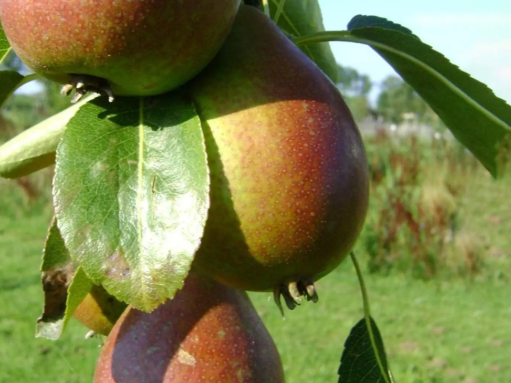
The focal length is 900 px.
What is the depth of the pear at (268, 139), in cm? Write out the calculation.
Edge pixels: (255, 7), (260, 292)
Physical size ≈ 7.2 cm
Apparent size = √((260 − 255)² + (292 − 7)²) = 285 px
Depth = focal length × physical size ÷ apparent size = 900 × 7.2 ÷ 285 = 22.7 cm
